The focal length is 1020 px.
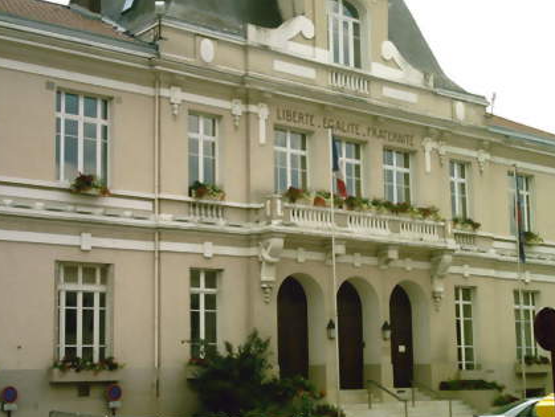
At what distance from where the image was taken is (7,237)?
2477cm

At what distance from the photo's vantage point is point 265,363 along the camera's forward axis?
27.4 metres

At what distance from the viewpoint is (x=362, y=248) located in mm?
31226

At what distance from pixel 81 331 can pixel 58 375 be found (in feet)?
4.72

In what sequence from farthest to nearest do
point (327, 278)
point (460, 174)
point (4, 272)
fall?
point (460, 174) → point (327, 278) → point (4, 272)

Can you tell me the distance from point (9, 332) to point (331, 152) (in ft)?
35.0

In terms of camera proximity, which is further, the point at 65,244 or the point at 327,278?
the point at 327,278

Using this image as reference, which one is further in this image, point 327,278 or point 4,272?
point 327,278

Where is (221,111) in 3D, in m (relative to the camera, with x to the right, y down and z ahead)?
(-1.59, -2.77, 29.14)

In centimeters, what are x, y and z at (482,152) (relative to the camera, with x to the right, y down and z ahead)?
(739, -200, 3652)

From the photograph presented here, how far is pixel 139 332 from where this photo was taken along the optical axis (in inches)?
1052

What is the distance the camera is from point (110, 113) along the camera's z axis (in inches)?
1073

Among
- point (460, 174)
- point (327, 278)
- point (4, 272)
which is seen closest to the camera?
point (4, 272)

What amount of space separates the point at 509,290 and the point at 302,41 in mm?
12564

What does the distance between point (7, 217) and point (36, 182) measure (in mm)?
1237

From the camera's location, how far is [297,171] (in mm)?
31061

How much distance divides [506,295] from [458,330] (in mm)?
2814

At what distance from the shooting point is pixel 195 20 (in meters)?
29.5

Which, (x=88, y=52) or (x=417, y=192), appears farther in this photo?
(x=417, y=192)

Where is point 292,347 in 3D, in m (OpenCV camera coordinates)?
(0.44, 4.16, 30.46)

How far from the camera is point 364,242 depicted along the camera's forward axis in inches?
1213

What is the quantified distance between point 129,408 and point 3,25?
33.2 feet

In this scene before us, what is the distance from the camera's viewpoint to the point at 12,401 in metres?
24.0
